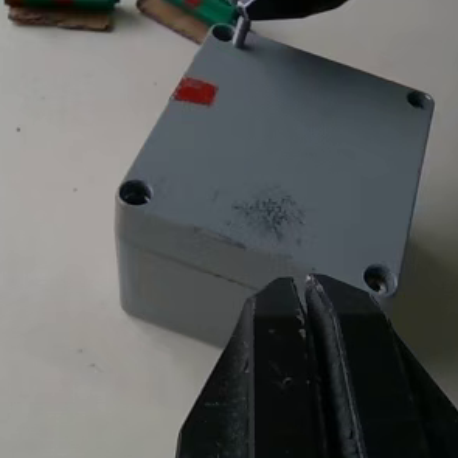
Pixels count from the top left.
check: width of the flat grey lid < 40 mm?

no

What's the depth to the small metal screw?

approx. 181 mm

